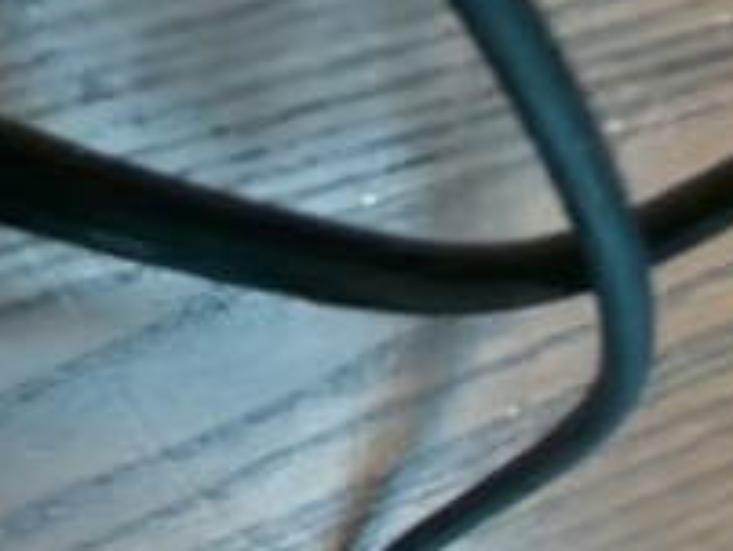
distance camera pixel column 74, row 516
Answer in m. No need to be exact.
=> ~0.13 metres.
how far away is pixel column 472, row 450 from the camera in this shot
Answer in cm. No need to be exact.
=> ~15 centimetres.
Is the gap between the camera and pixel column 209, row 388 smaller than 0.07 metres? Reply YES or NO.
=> NO.
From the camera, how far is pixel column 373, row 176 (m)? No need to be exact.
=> ~0.11 metres.
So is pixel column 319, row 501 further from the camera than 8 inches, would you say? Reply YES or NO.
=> NO.
